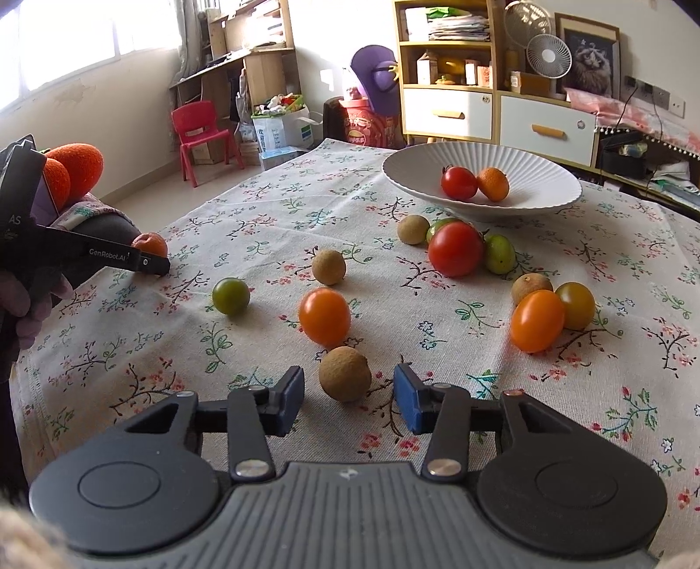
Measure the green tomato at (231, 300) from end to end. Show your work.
Physical size: about 2.7 cm
Endpoints: (231, 277), (231, 315)
Size in pixels = 315 - 277 = 38 px
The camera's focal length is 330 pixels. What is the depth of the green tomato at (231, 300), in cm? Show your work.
Depth = focal length * physical size / size in pixels = 330 * 2.7 / 38 = 23.4 cm
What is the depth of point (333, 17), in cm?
124.6
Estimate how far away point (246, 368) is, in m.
0.182
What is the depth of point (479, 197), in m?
0.324
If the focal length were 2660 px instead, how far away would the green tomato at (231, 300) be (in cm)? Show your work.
Depth = focal length * physical size / size in pixels = 2660 * 2.7 / 38 = 189.0 cm
